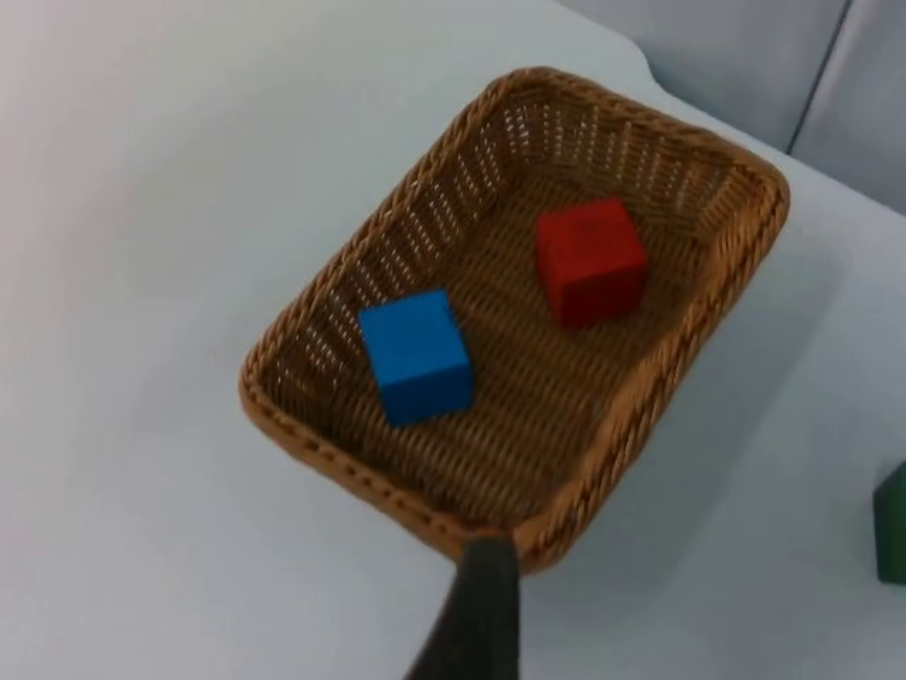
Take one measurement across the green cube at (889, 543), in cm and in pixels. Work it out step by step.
Actual size ~ 5.5 cm
Opposite edges: (889, 472), (889, 584)
Size in pixels = 584 - 472 = 112 px
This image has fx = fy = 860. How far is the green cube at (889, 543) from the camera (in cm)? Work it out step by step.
Depth = focal length * actual size / size in pixels = 860 * 5.5 / 112 = 42.2 cm
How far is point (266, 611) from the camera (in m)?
0.45
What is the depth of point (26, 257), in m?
0.57
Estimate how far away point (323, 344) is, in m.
0.48
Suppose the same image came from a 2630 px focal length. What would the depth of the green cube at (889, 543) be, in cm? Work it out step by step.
Depth = focal length * actual size / size in pixels = 2630 * 5.5 / 112 = 129.2 cm
